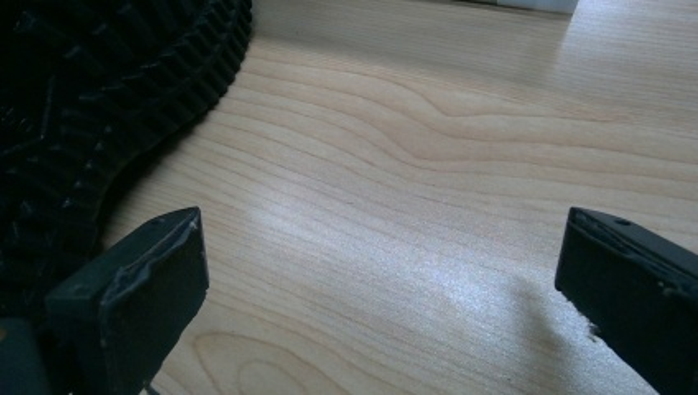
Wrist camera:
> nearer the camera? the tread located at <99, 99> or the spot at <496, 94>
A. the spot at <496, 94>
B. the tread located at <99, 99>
B
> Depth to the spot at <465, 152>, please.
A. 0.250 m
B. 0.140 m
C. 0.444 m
B
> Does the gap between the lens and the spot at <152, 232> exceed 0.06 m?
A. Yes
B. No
A
